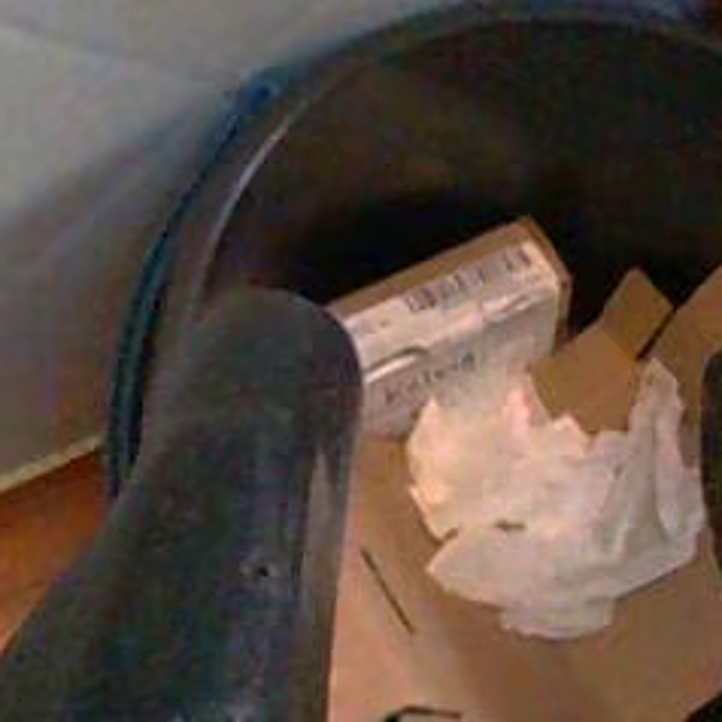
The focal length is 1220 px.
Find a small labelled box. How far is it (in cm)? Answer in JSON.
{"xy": [450, 301], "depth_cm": 49.5}
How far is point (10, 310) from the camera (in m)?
0.41
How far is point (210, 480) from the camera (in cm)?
7.0
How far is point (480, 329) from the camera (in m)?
0.50
